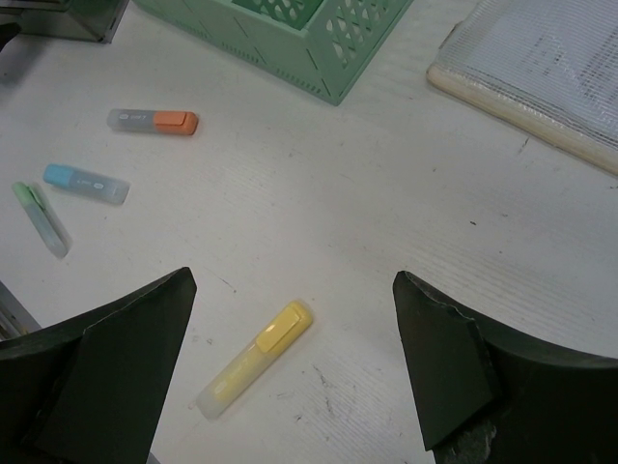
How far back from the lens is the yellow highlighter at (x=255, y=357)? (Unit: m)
0.297m
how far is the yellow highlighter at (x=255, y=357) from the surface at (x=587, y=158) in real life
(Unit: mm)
282mm
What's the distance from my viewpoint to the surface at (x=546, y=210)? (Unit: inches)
10.4in
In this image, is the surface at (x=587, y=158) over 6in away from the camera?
Yep
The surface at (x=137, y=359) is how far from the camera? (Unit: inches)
4.1in
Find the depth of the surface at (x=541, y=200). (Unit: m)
0.267m
